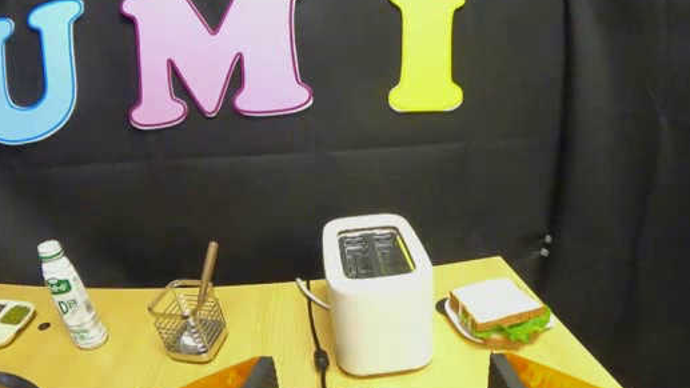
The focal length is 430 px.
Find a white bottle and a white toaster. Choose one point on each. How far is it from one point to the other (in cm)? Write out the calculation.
White bottle: at (86, 327), depth ≈ 51.4 cm
White toaster: at (370, 244), depth ≈ 57.2 cm
Gap across the image ≈ 47.8 cm
Depth gap = 57.2 - 51.4 = 5.8 cm
Straight-line distance = sqrt(gap across the image^2 + depth gap^2) = sqrt(47.8^2 + 5.8^2) = 48.2 cm
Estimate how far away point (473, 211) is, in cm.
100.8
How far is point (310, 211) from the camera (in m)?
0.901
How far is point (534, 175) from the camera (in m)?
1.037
